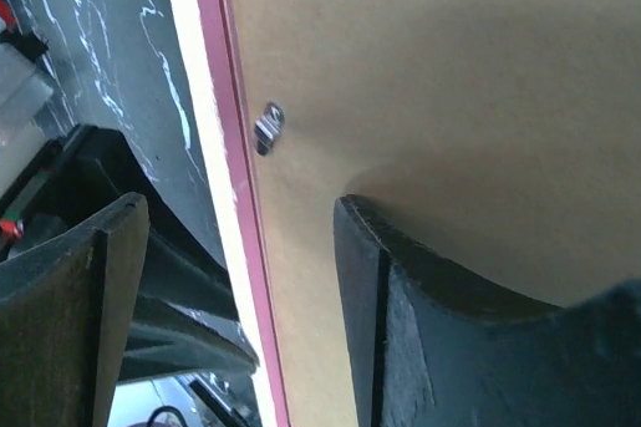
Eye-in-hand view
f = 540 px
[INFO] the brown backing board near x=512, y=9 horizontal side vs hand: right
